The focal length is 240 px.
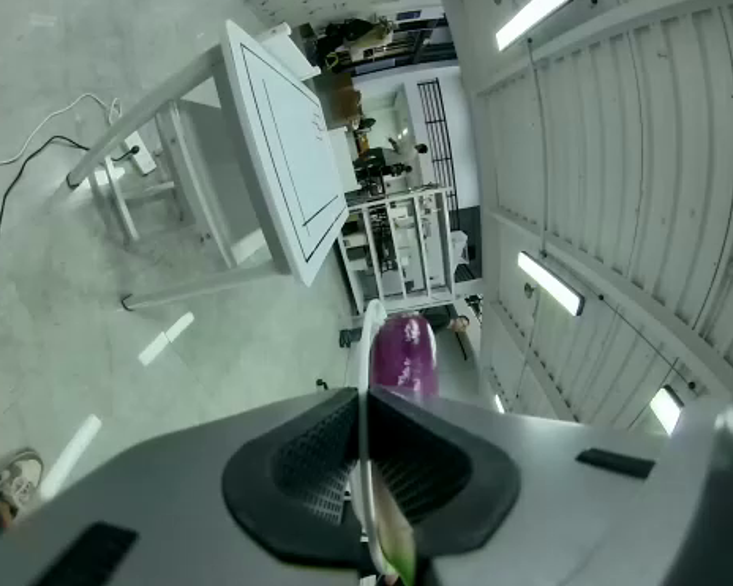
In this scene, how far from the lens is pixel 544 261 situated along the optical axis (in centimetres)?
263.3

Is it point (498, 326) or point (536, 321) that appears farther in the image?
point (498, 326)

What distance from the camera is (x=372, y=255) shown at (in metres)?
3.728

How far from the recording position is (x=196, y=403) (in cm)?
92.5

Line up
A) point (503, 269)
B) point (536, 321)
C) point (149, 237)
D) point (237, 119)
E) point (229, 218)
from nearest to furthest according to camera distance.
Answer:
1. point (237, 119)
2. point (229, 218)
3. point (149, 237)
4. point (536, 321)
5. point (503, 269)

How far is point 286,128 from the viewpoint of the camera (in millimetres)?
517

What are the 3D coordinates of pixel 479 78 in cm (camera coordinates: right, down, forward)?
(176.3, -322.3, 260.6)

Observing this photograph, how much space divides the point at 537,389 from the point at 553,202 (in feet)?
9.483

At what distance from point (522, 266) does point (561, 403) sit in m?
1.997

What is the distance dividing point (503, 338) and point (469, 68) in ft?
15.980

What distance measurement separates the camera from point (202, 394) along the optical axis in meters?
0.973

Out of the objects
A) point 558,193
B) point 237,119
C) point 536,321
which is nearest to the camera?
point 237,119

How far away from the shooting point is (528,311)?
3426mm

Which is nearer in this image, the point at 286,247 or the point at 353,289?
the point at 286,247

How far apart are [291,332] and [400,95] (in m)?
6.944

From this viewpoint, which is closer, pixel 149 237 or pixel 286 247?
pixel 286 247

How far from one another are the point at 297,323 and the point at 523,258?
8.732 ft

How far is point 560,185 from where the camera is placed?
6.594 feet

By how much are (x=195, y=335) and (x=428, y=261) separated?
12.645 ft

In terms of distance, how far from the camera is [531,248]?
2942 mm

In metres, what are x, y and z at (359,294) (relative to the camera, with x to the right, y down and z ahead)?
(-0.125, 0.030, 4.197)

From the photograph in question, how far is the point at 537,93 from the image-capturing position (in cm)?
169.9

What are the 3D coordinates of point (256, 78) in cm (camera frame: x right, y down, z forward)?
(-23.9, -46.6, 37.0)
